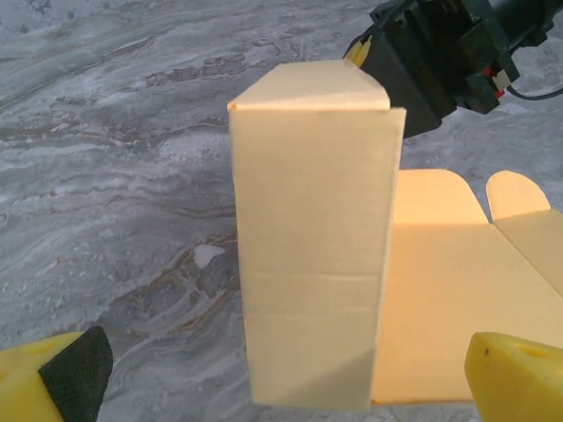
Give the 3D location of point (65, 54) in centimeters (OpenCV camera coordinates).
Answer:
(-25.1, -18.2, 42.8)

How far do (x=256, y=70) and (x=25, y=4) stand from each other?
12.01 inches

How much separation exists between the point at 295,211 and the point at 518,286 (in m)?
0.16

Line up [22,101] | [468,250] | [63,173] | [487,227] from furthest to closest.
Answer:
[22,101], [63,173], [487,227], [468,250]

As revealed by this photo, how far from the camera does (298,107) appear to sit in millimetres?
85

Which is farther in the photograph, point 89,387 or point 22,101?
point 22,101

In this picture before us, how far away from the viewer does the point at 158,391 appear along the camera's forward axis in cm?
20.2

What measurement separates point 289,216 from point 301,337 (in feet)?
0.13

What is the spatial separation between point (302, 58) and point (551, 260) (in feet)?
1.14

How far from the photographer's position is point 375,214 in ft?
0.31

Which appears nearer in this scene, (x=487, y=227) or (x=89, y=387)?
(x=89, y=387)

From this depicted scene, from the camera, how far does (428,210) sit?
24.4 centimetres

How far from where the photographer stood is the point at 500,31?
0.17 meters

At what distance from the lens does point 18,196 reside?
11.28 inches

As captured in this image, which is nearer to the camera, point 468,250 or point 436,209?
point 468,250

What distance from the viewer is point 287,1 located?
0.56m

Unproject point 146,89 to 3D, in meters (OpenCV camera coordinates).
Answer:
(-0.142, -0.128, 0.391)

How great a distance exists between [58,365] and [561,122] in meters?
0.48

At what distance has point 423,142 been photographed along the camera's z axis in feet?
1.17

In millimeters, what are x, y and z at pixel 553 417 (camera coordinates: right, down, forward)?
(47, 36, 64)

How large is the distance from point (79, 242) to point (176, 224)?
2.69 inches

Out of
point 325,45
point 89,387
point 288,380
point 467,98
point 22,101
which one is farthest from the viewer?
point 325,45

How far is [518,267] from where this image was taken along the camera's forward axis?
20.4 cm
